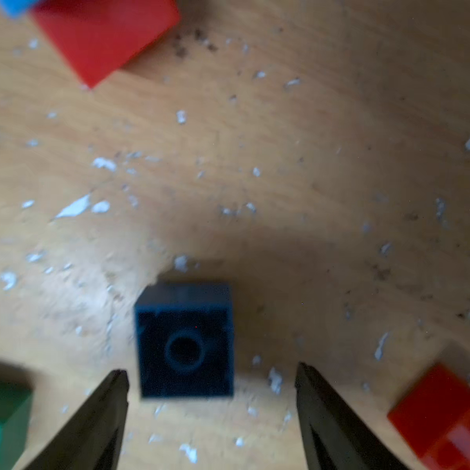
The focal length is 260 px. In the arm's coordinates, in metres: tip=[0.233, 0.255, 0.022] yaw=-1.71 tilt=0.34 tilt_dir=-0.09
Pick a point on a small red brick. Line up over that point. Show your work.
Small red brick: pixel (464, 422)
Where the gripper would land: (207, 383)
Gap right in the image ≈ 0.089 m
Gap up in the image ≈ -0.012 m
Image right, in the arm's axes = (cos(yaw), sin(yaw)) = (cos(-1.71), sin(-1.71)) = (-0.139, -0.990)
Image up, in the arm's axes = (-sin(yaw), cos(yaw)) = (0.990, -0.139)
Move = gap right × image right + gap up × image up = 0.089 × (-0.139, -0.990) + (-0.012) × (0.990, -0.139) = (-0.024, -0.086) m
New position = tip + move = (0.233, 0.255) + (-0.024, -0.086) = (0.209, 0.169) m
Length of the move = √((-0.024)² + (-0.086)²) = 0.089 m
Lined up to begin with (within 0.02 m)? 0.089 ≥ 0.02, so no
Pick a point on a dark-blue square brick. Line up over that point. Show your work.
Dark-blue square brick: pixel (185, 340)
Where the gripper would land: (207, 383)
Gap right in the image ≈ -0.008 m
Gap up in the image ≈ 0.015 m
Image right, in the arm's axes = (cos(yaw), sin(yaw)) = (cos(-1.71), sin(-1.71)) = (-0.139, -0.990)
Image up, in the arm's axes = (-sin(yaw), cos(yaw)) = (0.990, -0.139)
Move = gap right × image right + gap up × image up = -0.008 × (-0.139, -0.990) + 0.015 × (0.990, -0.139) = (0.016, 0.006) m
New position = tip + move = (0.233, 0.255) + (0.016, 0.006) = (0.249, 0.261) m
Length of the move = √(0.016² + 0.006²) = 0.017 m
Lined up to begin with (within 0.02 m)? 0.017 < 0.02, so yes
